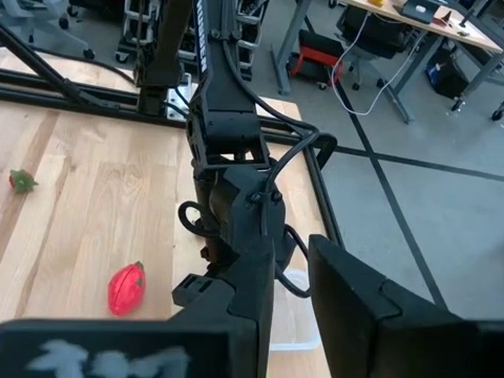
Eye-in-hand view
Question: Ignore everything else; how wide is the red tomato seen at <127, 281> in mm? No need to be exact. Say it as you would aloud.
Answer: Forty-six millimetres

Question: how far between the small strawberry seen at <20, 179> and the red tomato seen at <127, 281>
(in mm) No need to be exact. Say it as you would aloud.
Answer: Two hundred forty-six millimetres

